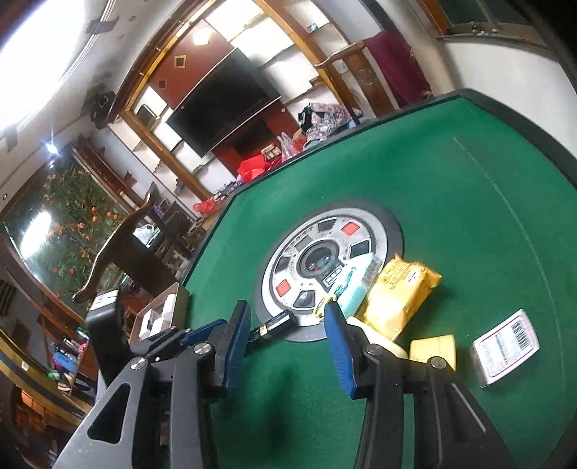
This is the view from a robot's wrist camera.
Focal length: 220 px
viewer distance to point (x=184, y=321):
40.5 cm.
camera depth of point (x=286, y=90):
175.2 cm.
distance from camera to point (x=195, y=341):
22.8 cm.
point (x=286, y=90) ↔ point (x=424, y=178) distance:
208.0 cm.
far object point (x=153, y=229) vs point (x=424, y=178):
Point (x=153, y=229).
